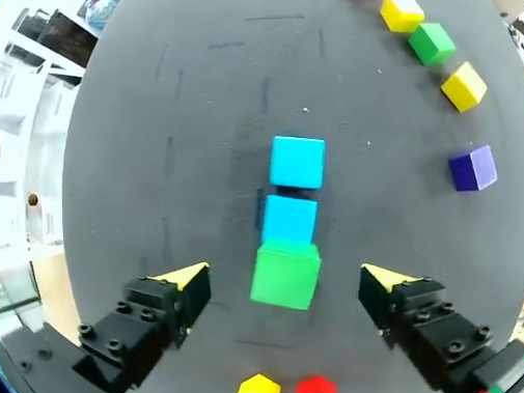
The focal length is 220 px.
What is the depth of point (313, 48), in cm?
16.1
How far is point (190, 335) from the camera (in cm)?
16.4
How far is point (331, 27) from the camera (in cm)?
16.0
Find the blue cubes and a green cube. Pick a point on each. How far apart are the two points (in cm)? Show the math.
Blue cubes: pixel (297, 161), depth ≈ 12.9 cm
Green cube: pixel (286, 274), depth ≈ 10.1 cm
Gap across the image ≈ 5.8 cm
Depth gap = 12.9 − 10.1 = 2.8 cm
Total distance = √(gap across the image² + depth gap²) = √(5.8² + 2.8²) = 6.4 cm
